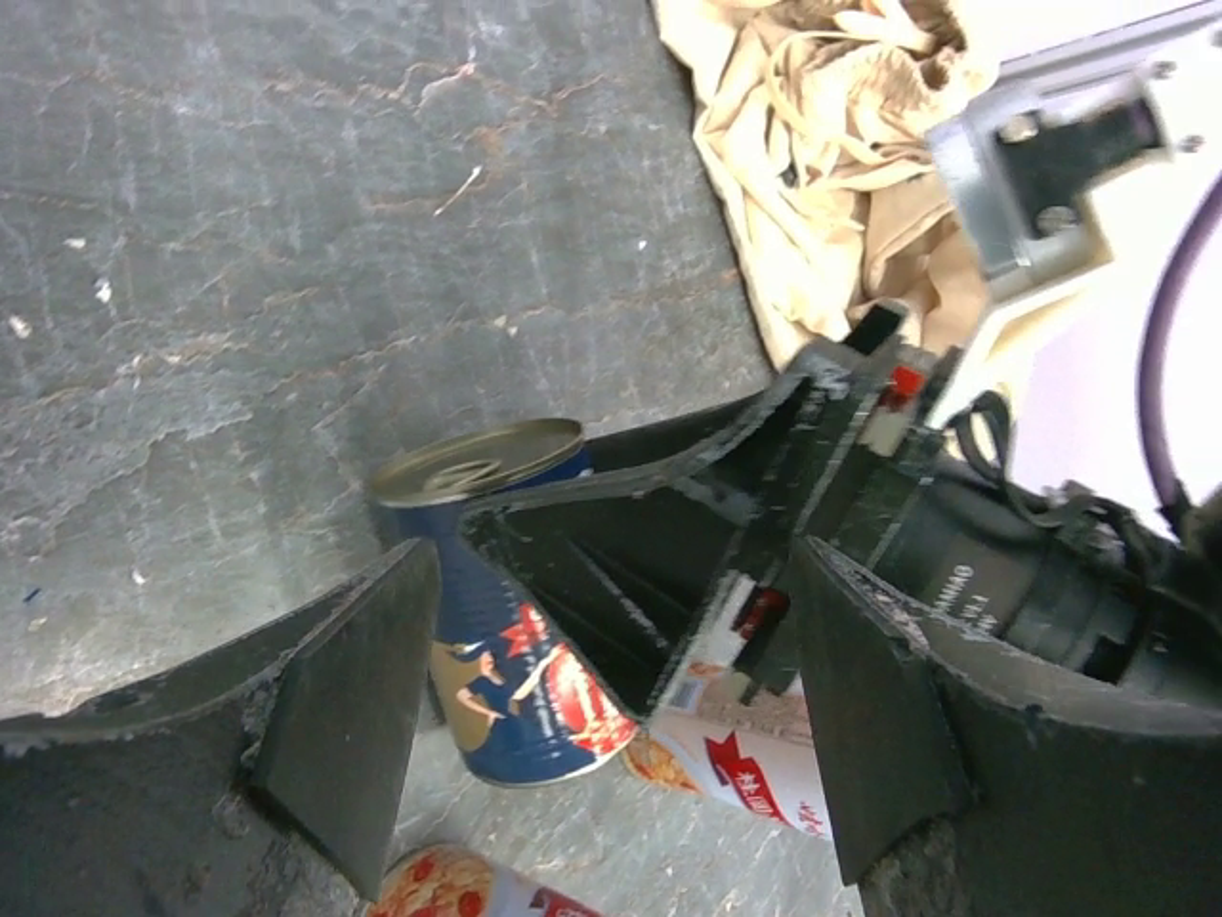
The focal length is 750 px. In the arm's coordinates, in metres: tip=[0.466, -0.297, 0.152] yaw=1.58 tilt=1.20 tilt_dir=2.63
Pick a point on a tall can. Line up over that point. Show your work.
Tall can: pixel (531, 721)
Spot straight below the gripper: (273, 537)
Offset right in the picture ≈ 0.054 m
Offset up in the picture ≈ -0.059 m
Picture right, in the arm's axes = (cos(yaw), sin(yaw)) = (cos(1.58), sin(1.58)) = (-0.009, 1.000)
Picture up, in the arm's axes = (-sin(yaw), cos(yaw)) = (-1.000, -0.009)
Move = offset right × picture right + offset up × picture up = 0.054 × (-0.009, 1.000) + (-0.059) × (-1.000, -0.009) = (0.059, 0.055) m
Goal = tip + move = (0.466, -0.297) + (0.059, 0.055) = (0.525, -0.242) m
Length of the move = √(0.059² + 0.055²) = 0.081 m
Lined up to begin with (within 0.02 m)? 0.081 ≥ 0.02, so no
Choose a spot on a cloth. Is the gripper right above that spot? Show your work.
Cloth: pixel (821, 94)
Spot straight below the gripper: (273, 537)
Offset right in the picture ≈ 0.284 m
Offset up in the picture ≈ 0.245 m
Picture right, in the arm's axes = (cos(yaw), sin(yaw)) = (cos(1.58), sin(1.58)) = (-0.009, 1.000)
Picture up, in the arm's axes = (-sin(yaw), cos(yaw)) = (-1.000, -0.009)
Move = offset right × picture right + offset up × picture up = 0.284 × (-0.009, 1.000) + 0.245 × (-1.000, -0.009) = (-0.248, 0.282) m
Goal = tip + move = (0.466, -0.297) + (-0.248, 0.282) = (0.218, -0.015) m
Length of the move = √((-0.248)² + 0.282²) = 0.376 m
Lined up (within 0.02 m)? 0.376 ≥ 0.02, so no
